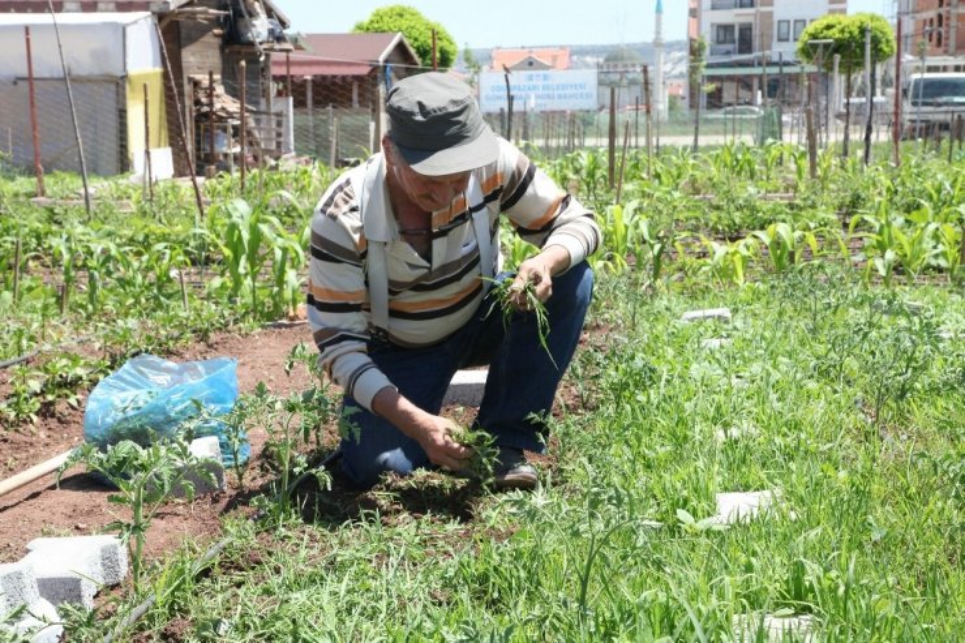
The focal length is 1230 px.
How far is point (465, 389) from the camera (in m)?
4.645
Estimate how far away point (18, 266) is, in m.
6.496
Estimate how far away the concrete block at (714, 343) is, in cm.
490.2
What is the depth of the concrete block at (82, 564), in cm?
296.3
